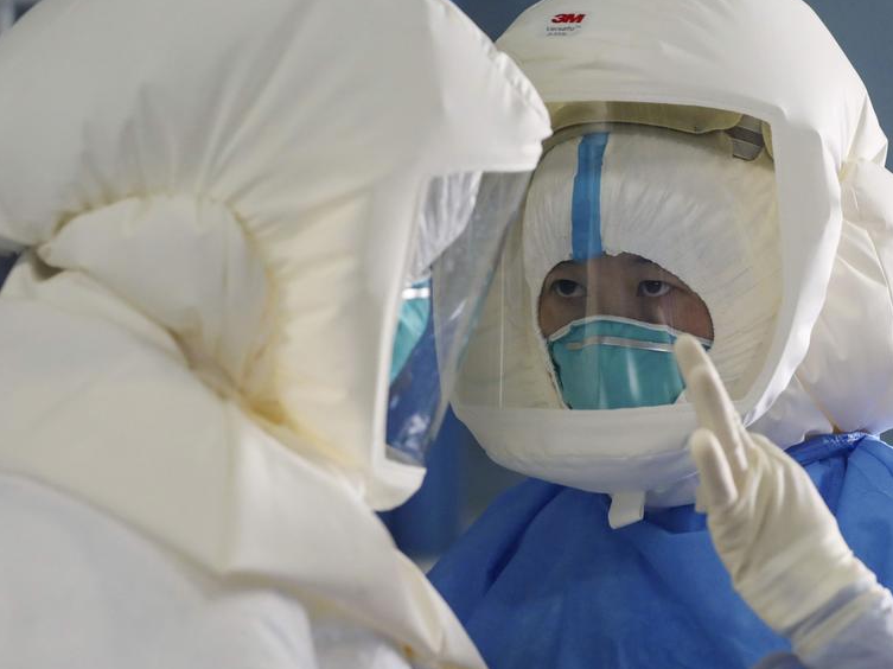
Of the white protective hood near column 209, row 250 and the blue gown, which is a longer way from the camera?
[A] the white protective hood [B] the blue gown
[B] the blue gown
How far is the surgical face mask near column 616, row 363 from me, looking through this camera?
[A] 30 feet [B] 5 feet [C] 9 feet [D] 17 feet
[B] 5 feet
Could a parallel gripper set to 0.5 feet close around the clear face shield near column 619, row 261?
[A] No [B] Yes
[A] No
